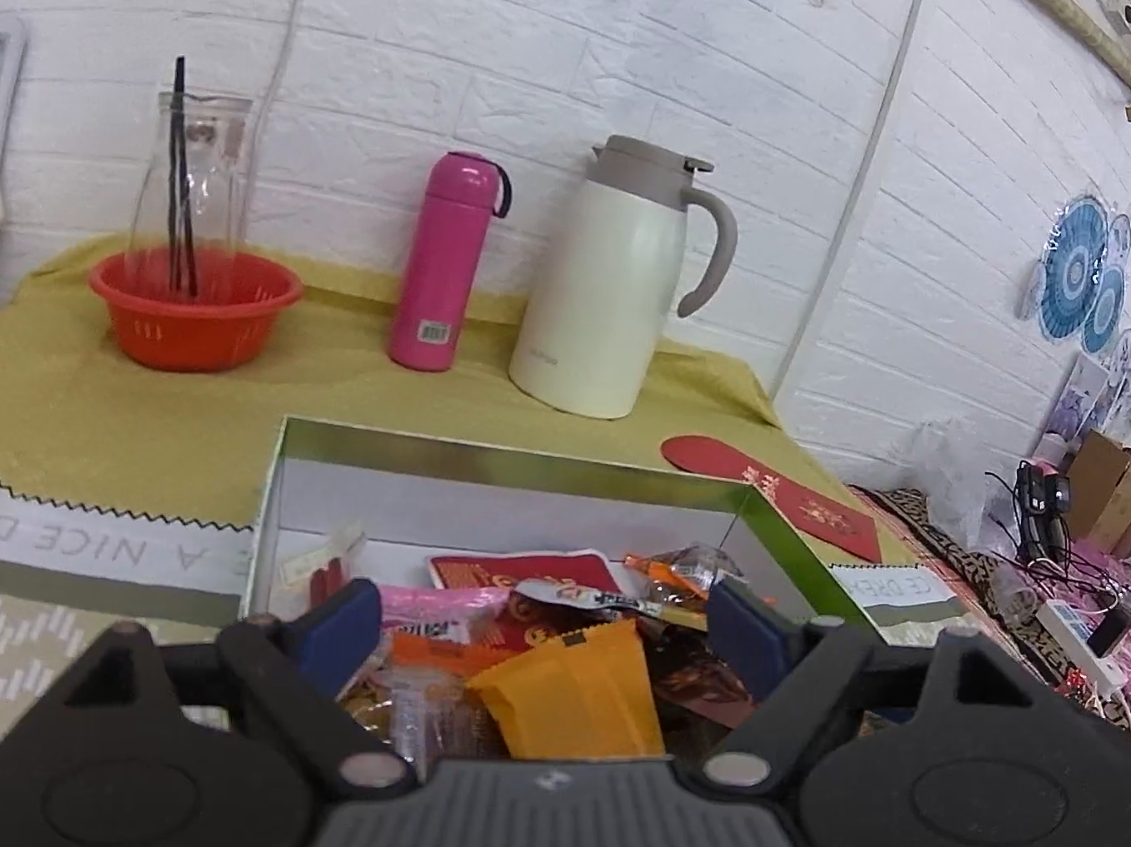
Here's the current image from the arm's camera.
Operator: With two side-by-side cameras at this spot, which would have the smaller pixel offset between views: the orange snack packet at (577, 697) or the pink bottle at (447, 260)?
(A) the pink bottle
(B) the orange snack packet
Robot: A
Operator: To stretch a string straight from the camera to one object, which needs the shorter string, the orange snack packet at (577, 697) or the pink bottle at (447, 260)?
(A) the pink bottle
(B) the orange snack packet
Robot: B
